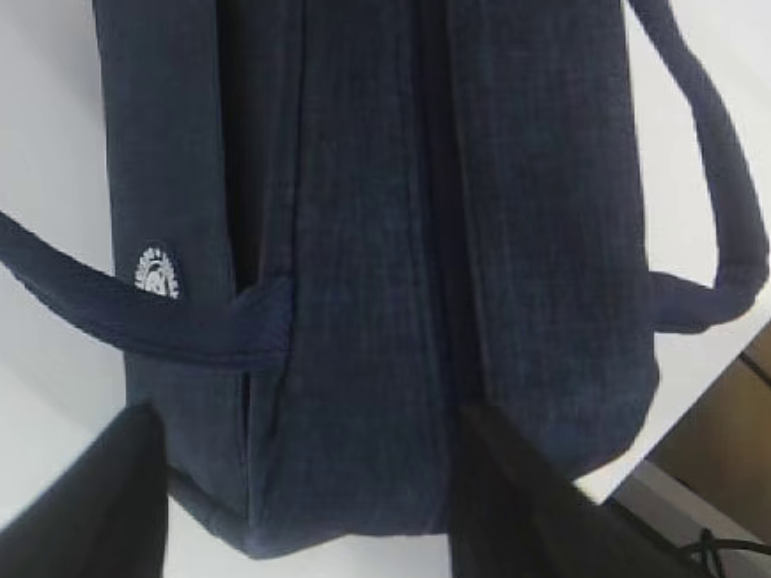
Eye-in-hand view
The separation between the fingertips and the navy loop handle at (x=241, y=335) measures 7.8 centimetres.
